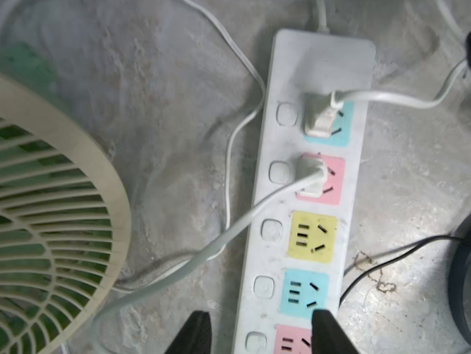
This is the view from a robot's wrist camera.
At which pixel can you see a power strip, and how far away, in millimeters?
x=326, y=57, 176 mm
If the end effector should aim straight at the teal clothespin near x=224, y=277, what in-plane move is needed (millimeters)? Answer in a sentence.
I can't answer that: there isn't a teal clothespin in the photo.
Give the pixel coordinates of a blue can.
This photo doesn't show any blue can.
